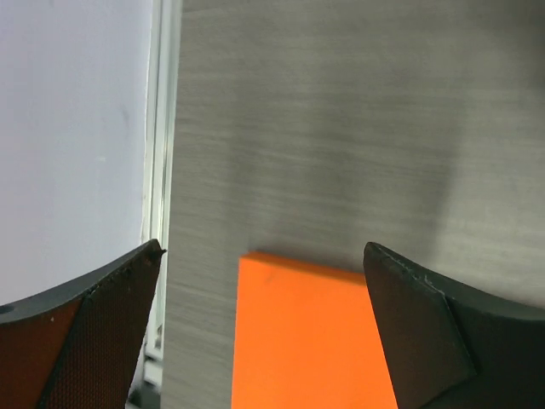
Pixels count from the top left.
> What is the distance between the orange sheet at (x=311, y=333) and pixel (x=473, y=224), measured point to point (millimetres)?
122
> Find the real distance, not the image one, between pixel (x=523, y=114) and pixel (x=83, y=317). (in millimetres)
221
> What's the distance between pixel (x=289, y=106) and pixel (x=427, y=88) (millimetres)?
88
> Please estimate how far pixel (x=530, y=143) lies from pixel (x=262, y=138). (in millimetres)
162
> Between the orange sheet at (x=311, y=333) and pixel (x=83, y=317), which is at greater depth?
orange sheet at (x=311, y=333)
> is pixel (x=427, y=88) behind pixel (x=289, y=106) depth-wise
No
